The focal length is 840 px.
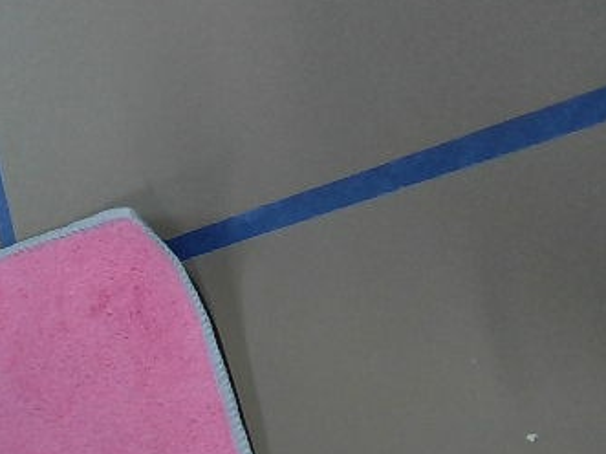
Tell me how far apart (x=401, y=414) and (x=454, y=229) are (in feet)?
0.215

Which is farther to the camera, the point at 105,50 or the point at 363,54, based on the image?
the point at 105,50

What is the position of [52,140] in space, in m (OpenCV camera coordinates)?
(-0.109, -0.038, 0.363)

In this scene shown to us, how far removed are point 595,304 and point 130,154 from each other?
0.612 feet

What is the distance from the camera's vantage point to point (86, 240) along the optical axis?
0.349m

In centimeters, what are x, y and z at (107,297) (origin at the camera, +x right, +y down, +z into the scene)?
(-8.1, 2.9, 34.6)

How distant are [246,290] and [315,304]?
0.030 m

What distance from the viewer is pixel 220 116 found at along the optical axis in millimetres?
322

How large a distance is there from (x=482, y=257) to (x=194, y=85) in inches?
5.11

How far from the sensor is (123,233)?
33.9 centimetres

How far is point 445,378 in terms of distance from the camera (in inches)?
11.07

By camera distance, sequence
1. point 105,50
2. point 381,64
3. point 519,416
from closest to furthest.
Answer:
point 519,416
point 381,64
point 105,50

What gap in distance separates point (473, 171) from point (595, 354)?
2.67 inches

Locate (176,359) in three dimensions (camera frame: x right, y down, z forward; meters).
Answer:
(-0.050, 0.052, 0.329)

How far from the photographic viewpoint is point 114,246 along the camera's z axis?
1.119 feet

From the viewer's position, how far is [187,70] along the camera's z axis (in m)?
0.328

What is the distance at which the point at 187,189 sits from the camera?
1.080 feet

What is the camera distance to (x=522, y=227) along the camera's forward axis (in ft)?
0.883

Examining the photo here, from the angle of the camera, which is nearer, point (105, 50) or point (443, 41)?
point (443, 41)

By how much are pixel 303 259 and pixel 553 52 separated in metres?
0.109

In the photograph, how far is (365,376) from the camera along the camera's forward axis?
0.295 meters

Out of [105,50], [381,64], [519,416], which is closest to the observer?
[519,416]
